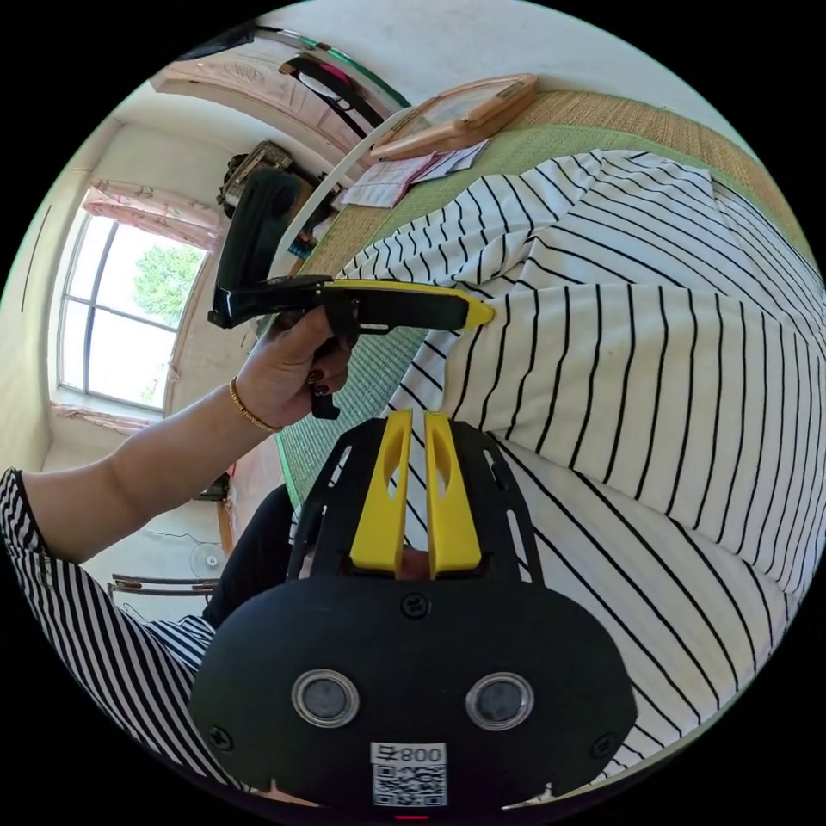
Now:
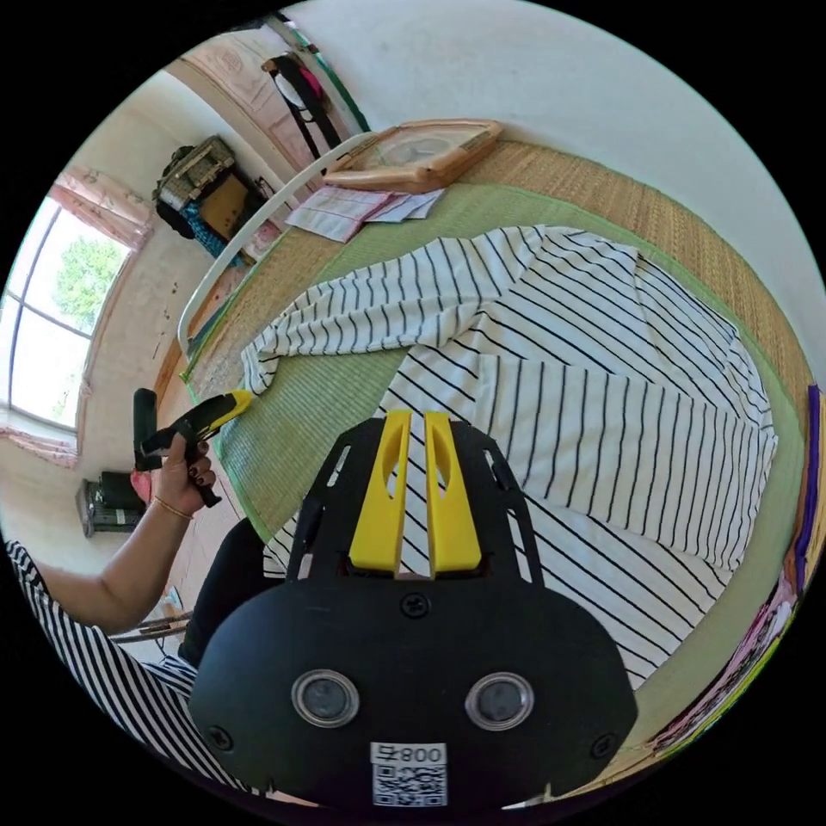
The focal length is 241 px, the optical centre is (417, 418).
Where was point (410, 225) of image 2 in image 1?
[455, 177]
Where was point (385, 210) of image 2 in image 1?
[430, 169]
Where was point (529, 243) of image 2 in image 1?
[586, 167]
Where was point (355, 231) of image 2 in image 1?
[402, 194]
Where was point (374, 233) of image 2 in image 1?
[421, 192]
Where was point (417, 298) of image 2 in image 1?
[459, 237]
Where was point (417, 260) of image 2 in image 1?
[461, 204]
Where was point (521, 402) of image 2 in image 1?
[595, 345]
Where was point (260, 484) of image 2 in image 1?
[298, 449]
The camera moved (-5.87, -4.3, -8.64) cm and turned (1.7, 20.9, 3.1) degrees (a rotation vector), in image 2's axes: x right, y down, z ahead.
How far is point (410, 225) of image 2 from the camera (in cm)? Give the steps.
In image 1: (455, 177)
Lens distortion: too large to triangulate
Estimated depth ≈ 42.0 cm
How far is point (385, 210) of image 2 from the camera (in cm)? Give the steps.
In image 1: (430, 169)
Lens distortion: too large to triangulate
Estimated depth ≈ 44.4 cm
